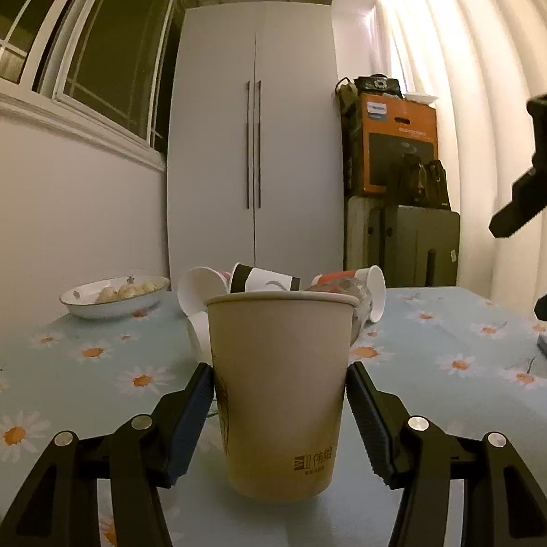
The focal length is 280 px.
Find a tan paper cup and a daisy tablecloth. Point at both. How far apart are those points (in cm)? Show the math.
Tan paper cup: at (279, 395), depth: about 9.5 cm
Daisy tablecloth: at (456, 390), depth: about 20.1 cm
Difference across the image: about 15.7 cm
Depth difference = 20.1 - 9.5 = 10.6 cm
Total distance = sqrt(difference across the image^2 + depth difference^2) = sqrt(15.7^2 + 10.6^2) = 18.9 cm
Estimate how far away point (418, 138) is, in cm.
113.8
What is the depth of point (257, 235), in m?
1.544
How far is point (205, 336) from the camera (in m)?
0.219
